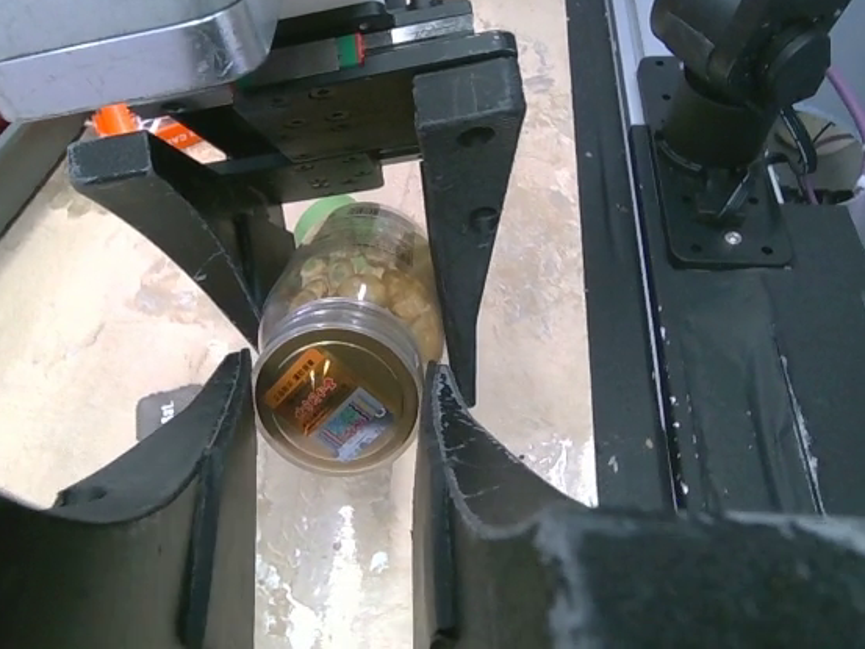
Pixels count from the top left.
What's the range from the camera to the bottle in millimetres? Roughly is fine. 133
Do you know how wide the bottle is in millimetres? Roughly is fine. 45
